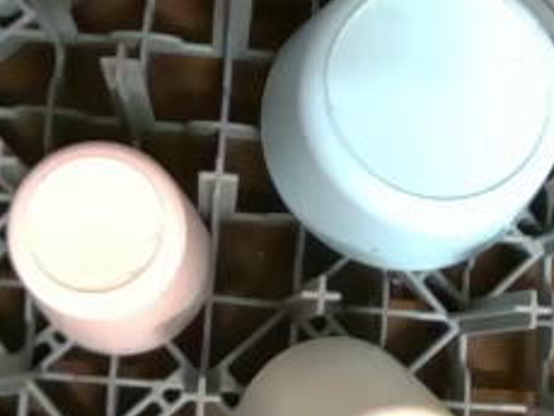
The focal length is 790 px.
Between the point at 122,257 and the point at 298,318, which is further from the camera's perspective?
the point at 298,318

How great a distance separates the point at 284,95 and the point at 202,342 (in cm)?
11.2

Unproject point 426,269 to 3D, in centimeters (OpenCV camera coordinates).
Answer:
(6.1, 2.5, 31.9)

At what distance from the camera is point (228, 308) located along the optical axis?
0.342 metres

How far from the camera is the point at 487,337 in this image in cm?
35.5

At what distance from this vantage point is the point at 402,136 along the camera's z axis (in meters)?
0.275

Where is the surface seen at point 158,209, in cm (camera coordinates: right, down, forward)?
(-3.8, 0.1, 24.9)

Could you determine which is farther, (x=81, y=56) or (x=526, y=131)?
(x=81, y=56)

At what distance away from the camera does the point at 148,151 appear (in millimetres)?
351

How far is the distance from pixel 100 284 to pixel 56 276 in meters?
0.014

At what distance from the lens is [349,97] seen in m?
0.277

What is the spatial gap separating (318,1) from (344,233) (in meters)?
0.124

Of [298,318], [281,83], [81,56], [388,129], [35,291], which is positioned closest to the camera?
[35,291]

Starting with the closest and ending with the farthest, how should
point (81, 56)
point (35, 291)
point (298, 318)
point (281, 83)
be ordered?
1. point (35, 291)
2. point (281, 83)
3. point (298, 318)
4. point (81, 56)

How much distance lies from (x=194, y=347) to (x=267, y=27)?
0.149 meters

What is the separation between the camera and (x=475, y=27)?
0.284m

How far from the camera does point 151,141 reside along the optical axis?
13.80 inches

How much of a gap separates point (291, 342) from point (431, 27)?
140 mm

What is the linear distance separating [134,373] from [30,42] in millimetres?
156

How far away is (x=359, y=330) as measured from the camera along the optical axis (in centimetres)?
34.6

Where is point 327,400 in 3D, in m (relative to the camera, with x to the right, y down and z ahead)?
(0.016, 0.061, 0.245)

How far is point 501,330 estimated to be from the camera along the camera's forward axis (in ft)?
1.068

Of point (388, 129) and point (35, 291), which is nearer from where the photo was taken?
point (35, 291)
